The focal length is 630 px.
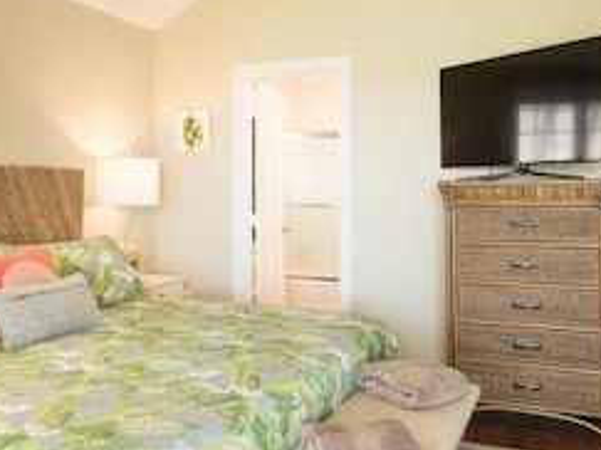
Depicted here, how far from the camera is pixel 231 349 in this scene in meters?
2.38

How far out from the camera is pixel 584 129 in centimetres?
333

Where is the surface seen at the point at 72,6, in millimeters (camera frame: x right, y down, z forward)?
(-1456, -1413, 3980)

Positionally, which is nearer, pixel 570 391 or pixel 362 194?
pixel 570 391

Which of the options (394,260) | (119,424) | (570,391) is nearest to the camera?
(119,424)

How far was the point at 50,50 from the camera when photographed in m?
3.84

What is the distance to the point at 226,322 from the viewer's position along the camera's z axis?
2.85m

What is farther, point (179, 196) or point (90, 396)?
point (179, 196)

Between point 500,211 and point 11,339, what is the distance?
2387 millimetres

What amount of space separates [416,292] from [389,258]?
27 cm

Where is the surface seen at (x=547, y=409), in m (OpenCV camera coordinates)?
(1.26, 0.93, 3.29)

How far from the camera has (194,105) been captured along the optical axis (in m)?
4.63

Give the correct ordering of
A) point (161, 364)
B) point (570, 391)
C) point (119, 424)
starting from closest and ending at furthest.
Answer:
point (119, 424) < point (161, 364) < point (570, 391)

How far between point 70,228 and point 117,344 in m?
1.65

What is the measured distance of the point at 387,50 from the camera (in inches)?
158

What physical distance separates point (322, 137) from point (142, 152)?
239 centimetres

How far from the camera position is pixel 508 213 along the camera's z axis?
3.32 m

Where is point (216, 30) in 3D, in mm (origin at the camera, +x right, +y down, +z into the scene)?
(-610, -1423, 4521)

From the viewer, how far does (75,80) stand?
13.2ft

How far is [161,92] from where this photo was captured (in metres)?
4.73

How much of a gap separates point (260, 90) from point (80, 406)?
3238 mm

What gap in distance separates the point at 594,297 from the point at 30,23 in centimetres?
348
